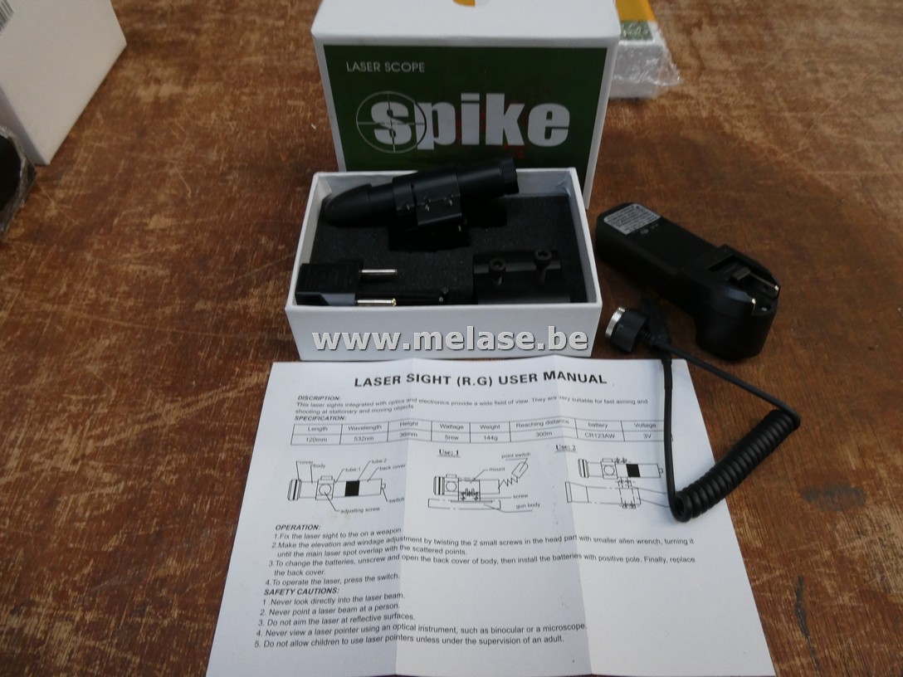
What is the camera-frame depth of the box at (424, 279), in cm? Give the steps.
Opposite edges: (289, 281), (598, 275)
True size parallel to the image plane ~ 16.9 cm
Size in pixels = sqrt((598 - 289)**2 + (281 - 275)**2) = 309 px
Focal length ~ 630 px
Depth = focal length * true size / size in pixels = 630 * 16.9 / 309 = 34.5 cm
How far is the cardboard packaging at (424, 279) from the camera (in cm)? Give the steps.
Opposite edges: (288, 285), (599, 281)
True size parallel to the image plane ~ 17.0 cm
Size in pixels = sqrt((599 - 288)**2 + (285 - 281)**2) = 311 px
Depth = focal length * true size / size in pixels = 630 * 17.0 / 311 = 34.4 cm
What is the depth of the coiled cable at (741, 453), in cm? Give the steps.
Opposite edges: (612, 314), (758, 466)
True size parallel to the image plane ~ 10.2 cm
Size in pixels = sqrt((758 - 612)**2 + (466 - 314)**2) = 211 px
Depth = focal length * true size / size in pixels = 630 * 10.2 / 211 = 30.5 cm
